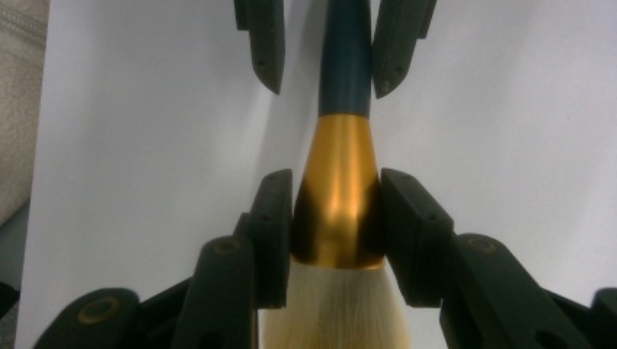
(1) The spot at (194, 242): more than 40 centimeters from the lens or not? (yes/no)
Solution: no
(2) is the spot at (533, 245) closer than 10 centimeters to the camera
(yes/no)
Solution: no
(3) Need depth of the spot at (136, 247) from the camera. (in centimetres) Number only.
Solution: 15.6
(4) What's the distance to the spot at (293, 80) from the camera position in centimetres? Number only.
Solution: 14.6
(5) Out of the spot at (144, 151) and the spot at (489, 175), which one is the farther away?
Solution: spot at (489, 175)
